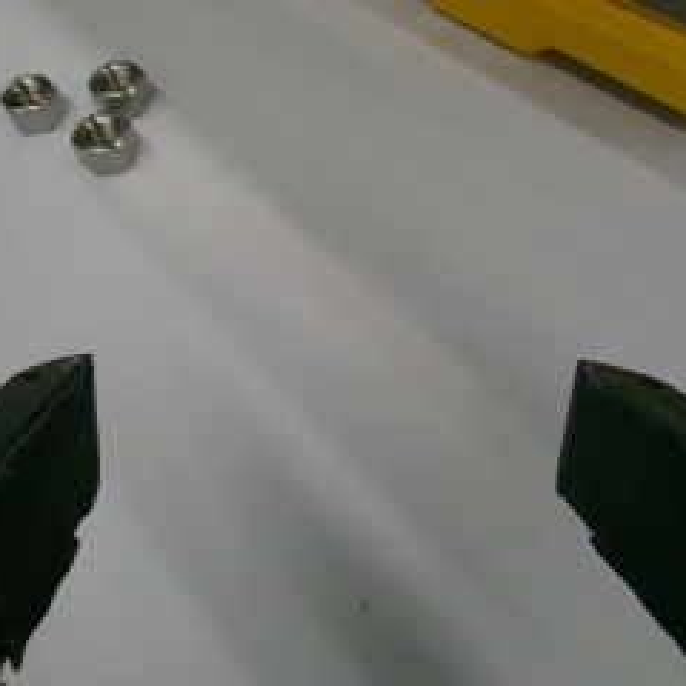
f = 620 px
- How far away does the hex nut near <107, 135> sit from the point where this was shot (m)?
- 0.240 meters.
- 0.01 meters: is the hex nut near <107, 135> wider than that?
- yes
